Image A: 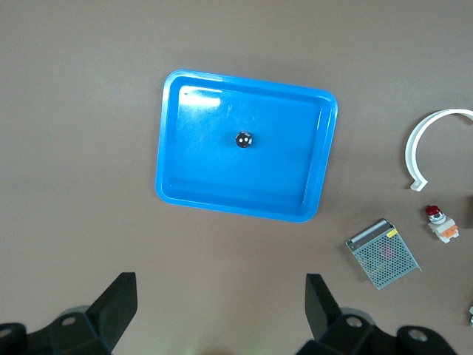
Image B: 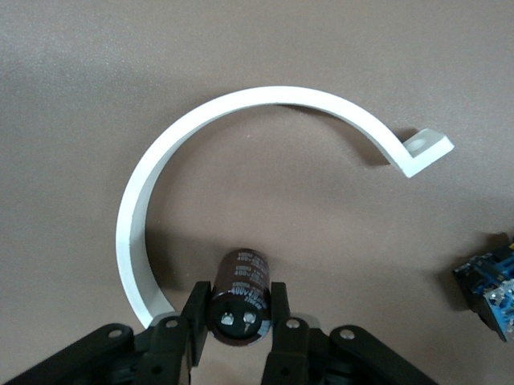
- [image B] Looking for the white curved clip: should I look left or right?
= left
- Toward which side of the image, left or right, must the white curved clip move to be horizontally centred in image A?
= left
